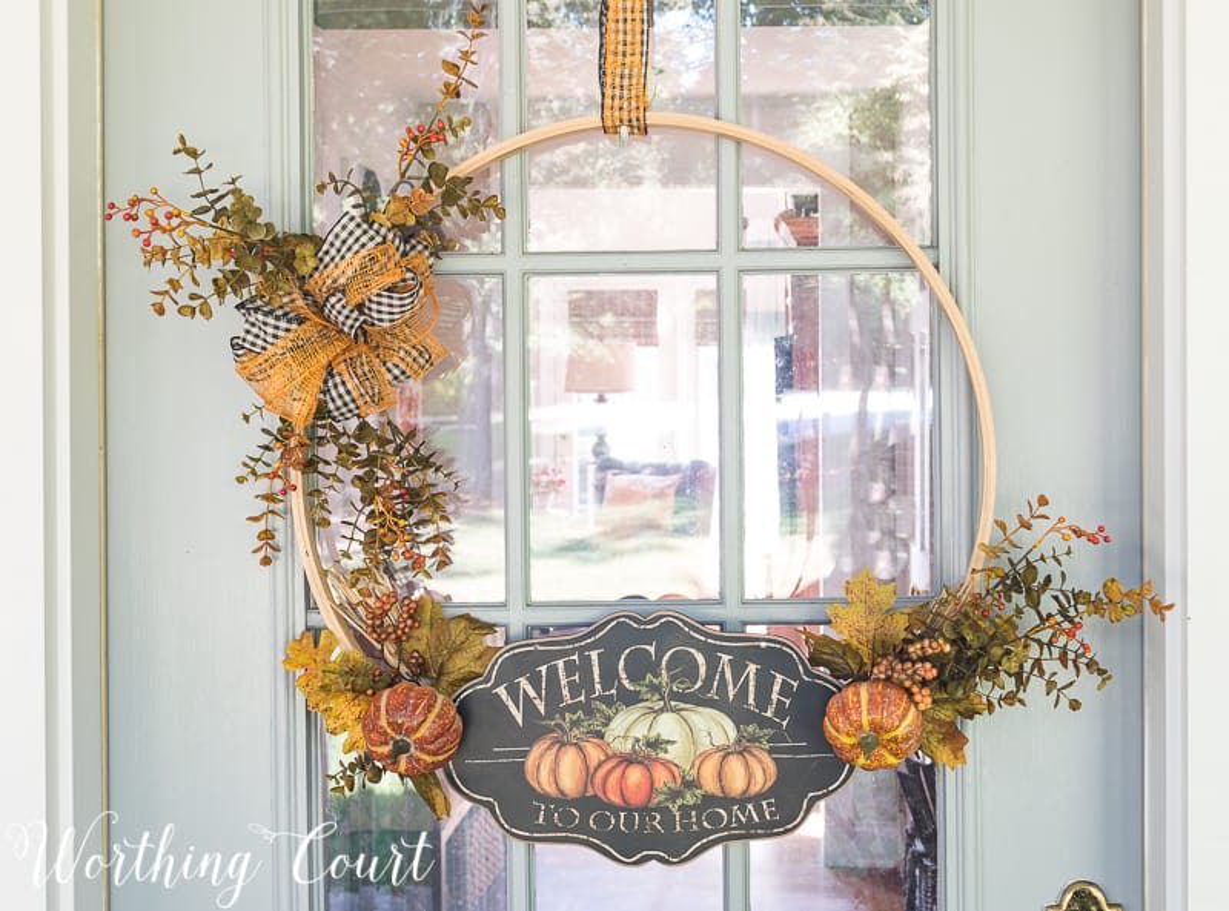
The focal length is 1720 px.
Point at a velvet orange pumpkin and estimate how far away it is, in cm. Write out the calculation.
Position in the image: (412, 728)
Edge pixels: (363, 724), (460, 733)
Apparent span = sqrt((460 - 363)**2 + (733 - 724)**2) = 97 px
Physical span ~ 8.2 cm
Distance = focal length * physical span / apparent span = 1720 * 8.2 / 97 = 145.4 cm
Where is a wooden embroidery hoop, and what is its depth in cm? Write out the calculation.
Position in the image: (788, 155)
Edge pixels: (297, 475), (924, 254)
Apparent span = sqrt((924 - 297)**2 + (475 - 254)**2) = 665 px
Physical span ~ 57.2 cm
Distance = focal length * physical span / apparent span = 1720 * 57.2 / 665 = 147.9 cm
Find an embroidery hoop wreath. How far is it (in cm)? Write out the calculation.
Position in the image: (868, 629)
Edge pixels: (463, 162), (1077, 708)
Apparent span = sqrt((1077 - 463)**2 + (708 - 162)**2) = 822 px
Physical span ~ 70.4 cm
Distance = focal length * physical span / apparent span = 1720 * 70.4 / 822 = 147.3 cm
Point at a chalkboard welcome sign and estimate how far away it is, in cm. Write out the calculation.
Position in the image: (649, 739)
Edge pixels: (461, 742), (821, 736)
Apparent span = sqrt((821 - 461)**2 + (742 - 736)**2) = 360 px
Physical span ~ 31.5 cm
Distance = focal length * physical span / apparent span = 1720 * 31.5 / 360 = 150.5 cm
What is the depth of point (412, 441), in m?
1.54
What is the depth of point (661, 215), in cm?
154.5
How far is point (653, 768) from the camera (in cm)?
151.0
